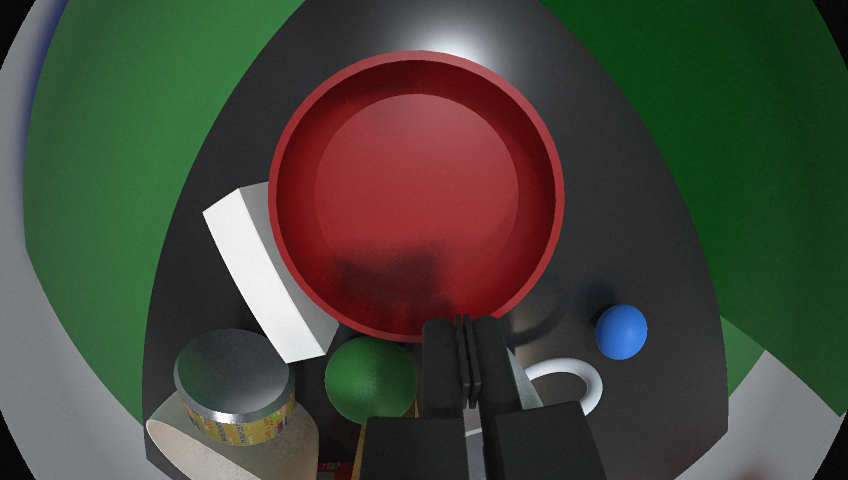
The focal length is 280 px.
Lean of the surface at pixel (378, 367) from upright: 27 degrees
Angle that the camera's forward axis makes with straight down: 17 degrees
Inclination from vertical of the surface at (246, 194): 1 degree
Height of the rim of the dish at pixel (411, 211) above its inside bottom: 2.7 centimetres
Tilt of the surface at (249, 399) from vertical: 0 degrees
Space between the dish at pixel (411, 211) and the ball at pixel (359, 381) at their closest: 0.8 centimetres
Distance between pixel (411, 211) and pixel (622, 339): 15.6 centimetres
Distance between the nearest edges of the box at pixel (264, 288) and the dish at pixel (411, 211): 0.5 centimetres
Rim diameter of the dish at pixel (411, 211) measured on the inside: 13.3 centimetres
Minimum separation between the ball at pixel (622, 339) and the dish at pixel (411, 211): 7.6 centimetres
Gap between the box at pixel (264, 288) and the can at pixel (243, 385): 1.2 centimetres
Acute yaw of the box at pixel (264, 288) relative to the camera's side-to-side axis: 69 degrees
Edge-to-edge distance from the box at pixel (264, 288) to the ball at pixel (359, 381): 0.5 centimetres
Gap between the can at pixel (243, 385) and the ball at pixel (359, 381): 2.3 centimetres
